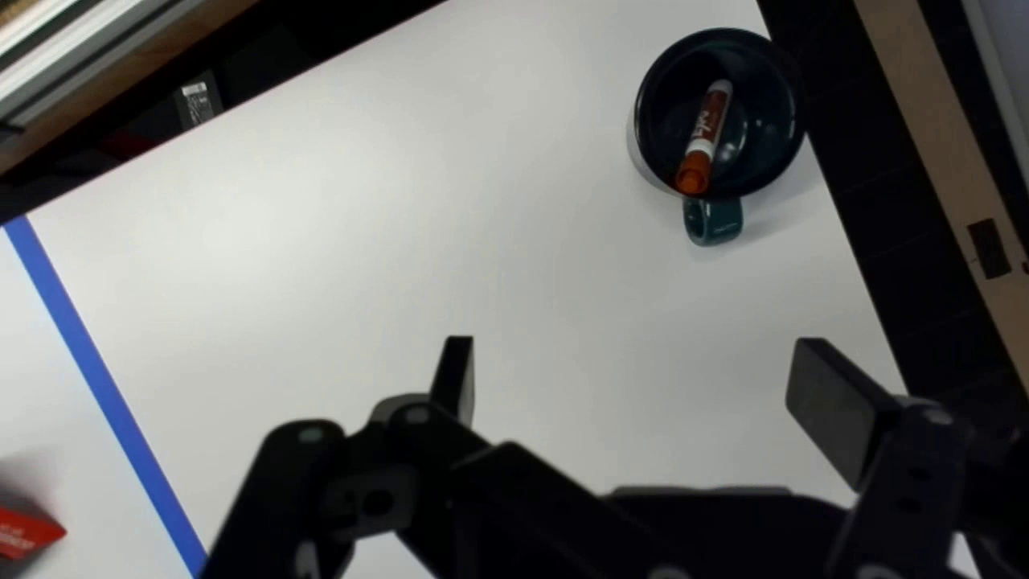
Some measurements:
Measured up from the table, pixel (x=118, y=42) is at 5.0cm.
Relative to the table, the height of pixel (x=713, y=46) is 9.2cm.
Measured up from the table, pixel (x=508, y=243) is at 0.0cm.
